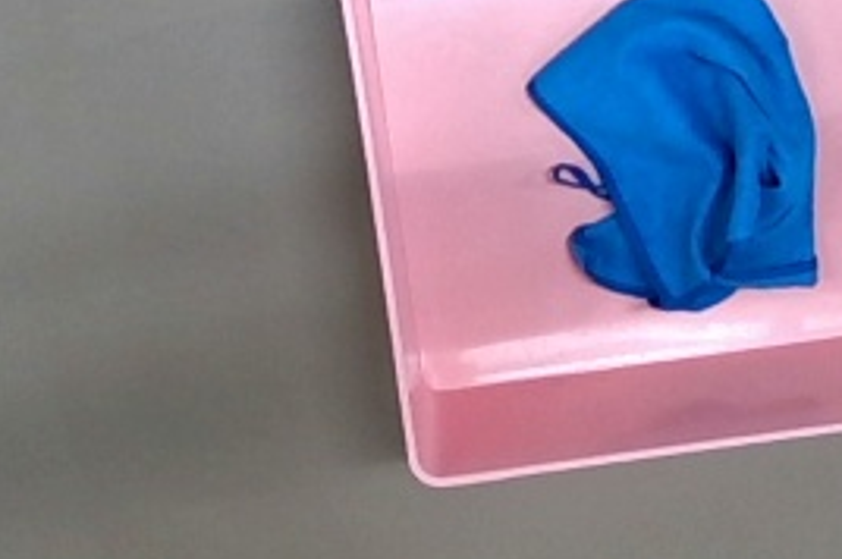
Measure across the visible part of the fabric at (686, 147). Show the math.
True span ≈ 12.5 cm
Opposite edges: (560, 181), (809, 115)
Apparent span = √((809 - 560)² + (181 - 115)²) = 258 px
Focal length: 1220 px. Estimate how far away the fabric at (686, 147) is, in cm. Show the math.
Depth = focal length · true span / apparent span = 1220 · 12.5 / 258 = 59.1 cm
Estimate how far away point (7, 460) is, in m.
0.65
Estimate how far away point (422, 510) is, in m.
0.65
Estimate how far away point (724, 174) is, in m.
0.59
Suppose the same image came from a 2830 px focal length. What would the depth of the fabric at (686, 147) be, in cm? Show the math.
Depth = focal length · true span / apparent span = 2830 · 12.5 / 258 = 137.1 cm
